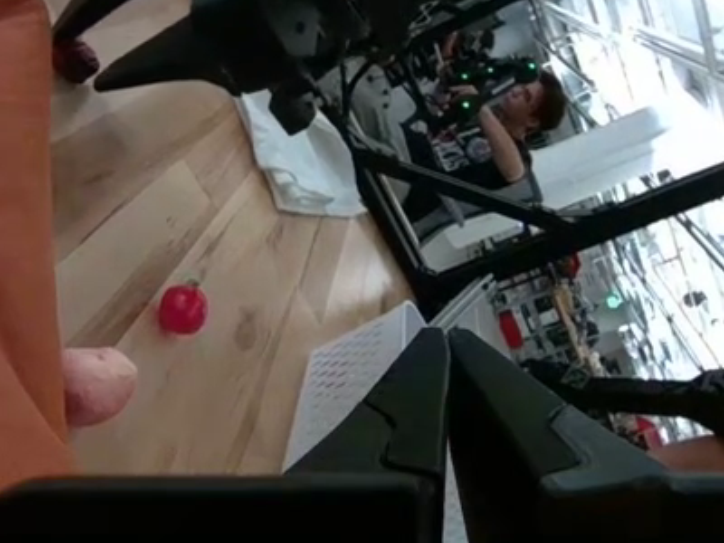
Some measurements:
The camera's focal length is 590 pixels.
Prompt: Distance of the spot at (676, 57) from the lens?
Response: approx. 414.4 centimeters

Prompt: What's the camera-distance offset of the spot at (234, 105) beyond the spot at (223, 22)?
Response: approx. 22.3 centimeters

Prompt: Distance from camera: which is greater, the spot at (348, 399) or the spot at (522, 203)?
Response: the spot at (522, 203)

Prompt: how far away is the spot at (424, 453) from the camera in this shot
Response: approx. 6.1 centimeters

